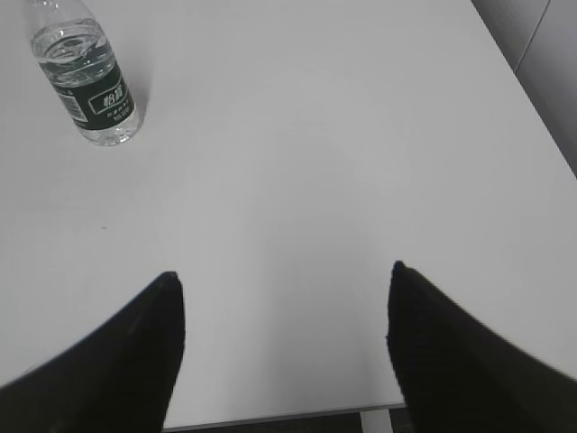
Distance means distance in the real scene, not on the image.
- Please estimate how far pixel x=351, y=355 lies from pixel x=96, y=333.
- 26.3 cm
- Please estimate how far pixel x=380, y=354 lies from pixel x=203, y=118.
- 29.3 cm
- Please estimate how far pixel x=264, y=296 lies from pixel x=187, y=334.
- 6.4 cm
- Work out how far pixel x=380, y=354 is from the camera's viewpoint.
- 32.0 cm
- What's the z-distance of pixel x=187, y=334 from the camera?
- 33.3 cm
- What is the depth value of pixel x=264, y=296?
- 34.9 cm
